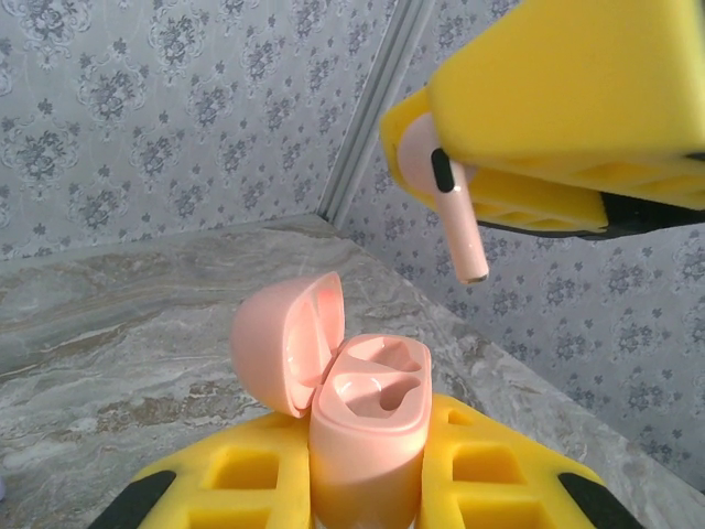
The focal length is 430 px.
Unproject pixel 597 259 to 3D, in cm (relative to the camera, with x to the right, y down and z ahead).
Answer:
(34.3, -0.8, 61.4)

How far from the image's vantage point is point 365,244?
0.833 metres

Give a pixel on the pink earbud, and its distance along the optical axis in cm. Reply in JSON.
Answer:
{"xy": [452, 193], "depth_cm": 7.4}

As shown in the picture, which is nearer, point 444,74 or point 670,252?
point 444,74

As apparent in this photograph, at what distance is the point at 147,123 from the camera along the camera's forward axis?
0.469 metres

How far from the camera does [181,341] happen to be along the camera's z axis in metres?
0.412

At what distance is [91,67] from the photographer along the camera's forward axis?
398 millimetres

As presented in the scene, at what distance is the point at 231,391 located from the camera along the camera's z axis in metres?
0.385

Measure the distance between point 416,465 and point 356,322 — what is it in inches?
18.97

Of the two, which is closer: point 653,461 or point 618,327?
point 653,461

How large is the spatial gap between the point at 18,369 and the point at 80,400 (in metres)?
0.054

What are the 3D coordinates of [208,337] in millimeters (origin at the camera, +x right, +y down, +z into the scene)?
(-148, 72, 429)

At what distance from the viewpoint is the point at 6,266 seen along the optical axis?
0.406 metres

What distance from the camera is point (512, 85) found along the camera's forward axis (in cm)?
6.5

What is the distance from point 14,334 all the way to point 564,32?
432 millimetres

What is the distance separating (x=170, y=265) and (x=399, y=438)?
49.3 cm

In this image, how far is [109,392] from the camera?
0.338 m

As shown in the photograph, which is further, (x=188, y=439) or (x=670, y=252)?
(x=670, y=252)

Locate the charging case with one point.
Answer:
(369,413)
